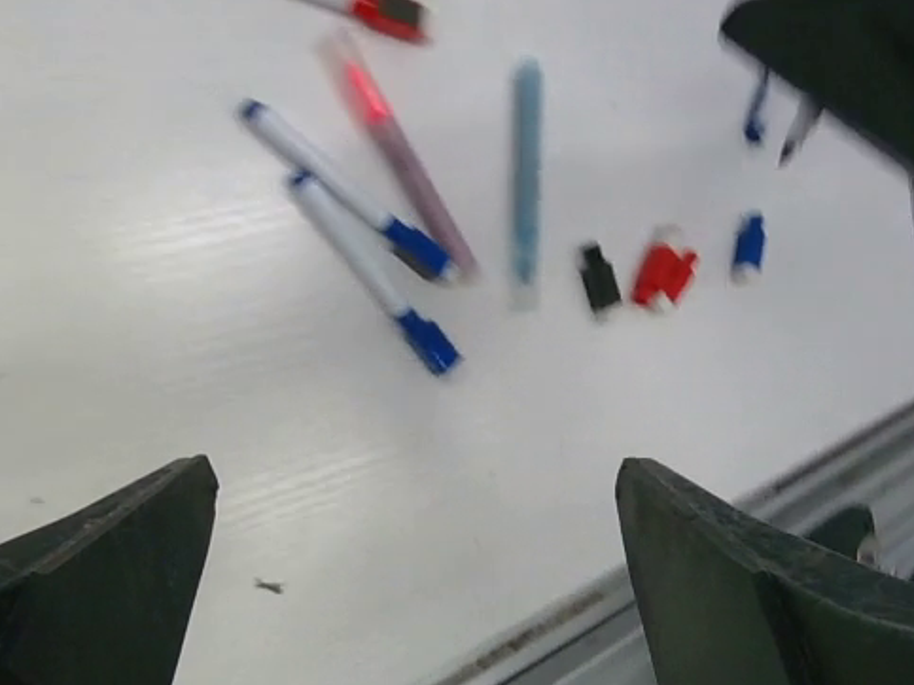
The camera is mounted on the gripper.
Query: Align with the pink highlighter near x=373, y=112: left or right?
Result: The answer is left.
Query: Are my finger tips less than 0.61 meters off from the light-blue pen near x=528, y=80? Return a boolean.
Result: True
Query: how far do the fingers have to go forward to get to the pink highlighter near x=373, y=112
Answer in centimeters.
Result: Something like 20.5 centimeters.
